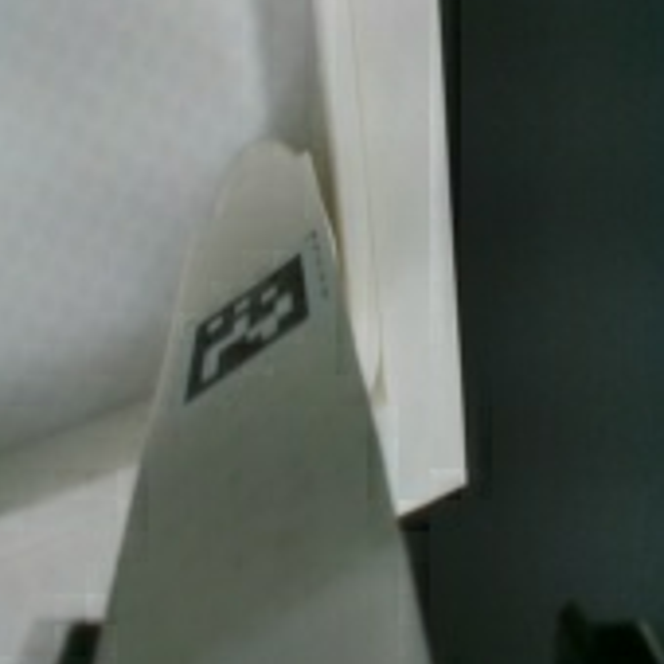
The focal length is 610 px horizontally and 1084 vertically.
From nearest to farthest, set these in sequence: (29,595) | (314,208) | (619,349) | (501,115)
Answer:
1. (314,208)
2. (29,595)
3. (501,115)
4. (619,349)

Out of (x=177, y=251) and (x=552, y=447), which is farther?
(x=552, y=447)

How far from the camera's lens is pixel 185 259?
176 millimetres

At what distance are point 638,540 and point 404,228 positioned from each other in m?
0.123

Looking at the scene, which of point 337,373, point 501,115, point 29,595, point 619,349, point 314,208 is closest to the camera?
point 337,373

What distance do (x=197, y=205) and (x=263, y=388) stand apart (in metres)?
0.096

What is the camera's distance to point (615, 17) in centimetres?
18.4

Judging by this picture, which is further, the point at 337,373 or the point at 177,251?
the point at 177,251

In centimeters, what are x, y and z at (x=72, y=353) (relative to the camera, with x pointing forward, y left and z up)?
(17.7, 7.5, -0.4)

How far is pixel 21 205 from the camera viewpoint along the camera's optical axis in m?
0.167

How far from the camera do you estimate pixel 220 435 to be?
0.081 meters

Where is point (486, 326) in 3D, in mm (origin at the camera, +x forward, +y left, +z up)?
(197, -49, 1)

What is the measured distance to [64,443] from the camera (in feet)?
0.579

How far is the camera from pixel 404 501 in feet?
0.571

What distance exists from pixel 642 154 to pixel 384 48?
9.4cm

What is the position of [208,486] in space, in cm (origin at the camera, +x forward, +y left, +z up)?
(7.4, 1.5, -1.1)

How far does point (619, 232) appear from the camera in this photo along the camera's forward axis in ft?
0.648

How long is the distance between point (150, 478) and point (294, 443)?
0.068 feet

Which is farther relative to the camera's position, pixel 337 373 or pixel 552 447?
pixel 552 447

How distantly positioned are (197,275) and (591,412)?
0.461ft

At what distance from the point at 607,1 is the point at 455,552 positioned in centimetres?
10.8

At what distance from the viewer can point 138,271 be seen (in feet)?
0.574

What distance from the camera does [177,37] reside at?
16.5 centimetres
